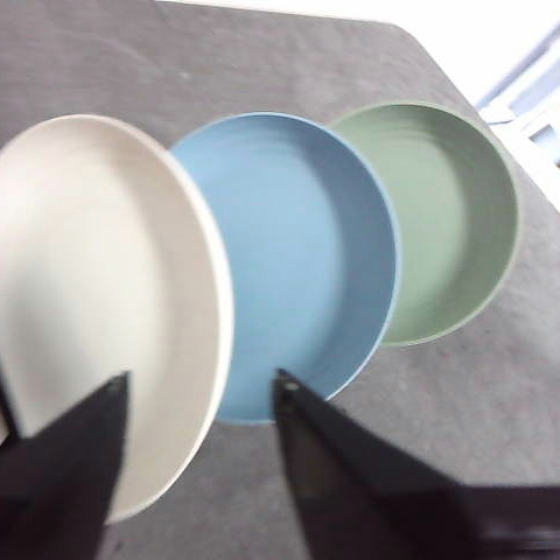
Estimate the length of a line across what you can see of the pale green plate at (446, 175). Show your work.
Actual size ≈ 18.0 cm
Edges: (411, 103), (463, 323)
Size in pixels = √((463 - 411)² + (323 - 103)²) = 226 px
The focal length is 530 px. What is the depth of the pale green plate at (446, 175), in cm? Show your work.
Depth = focal length × actual size / size in pixels = 530 × 18.0 / 226 = 42.2 cm
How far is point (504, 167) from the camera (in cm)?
39.4
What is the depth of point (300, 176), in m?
0.35
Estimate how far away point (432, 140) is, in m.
0.43
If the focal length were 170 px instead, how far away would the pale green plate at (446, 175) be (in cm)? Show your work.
Depth = focal length × actual size / size in pixels = 170 × 18.0 / 226 = 13.5 cm
